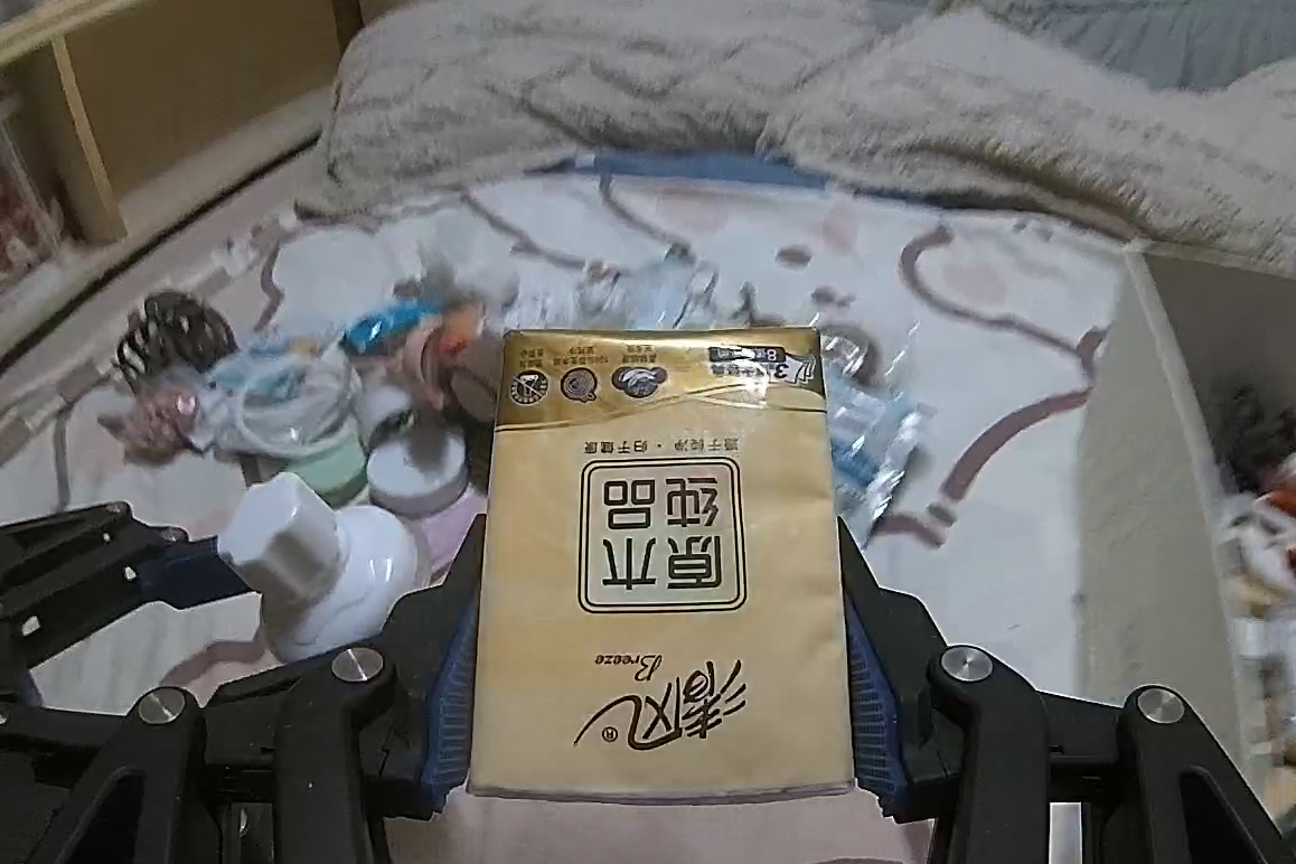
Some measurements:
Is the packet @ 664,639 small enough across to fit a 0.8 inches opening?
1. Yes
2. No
2
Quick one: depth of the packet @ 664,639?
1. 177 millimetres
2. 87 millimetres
2
